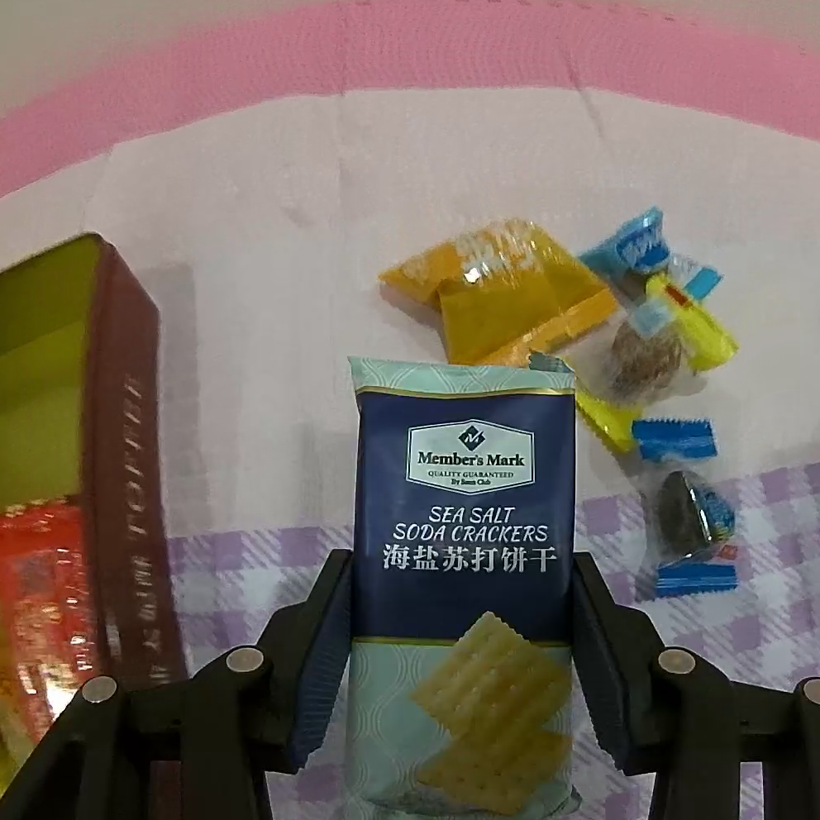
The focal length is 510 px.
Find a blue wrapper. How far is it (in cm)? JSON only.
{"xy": [458, 700], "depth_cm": 10.2}
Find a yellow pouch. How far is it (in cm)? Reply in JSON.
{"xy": [508, 289], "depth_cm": 17.9}
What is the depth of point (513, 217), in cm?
20.5
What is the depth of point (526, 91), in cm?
24.4
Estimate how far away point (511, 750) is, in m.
0.097
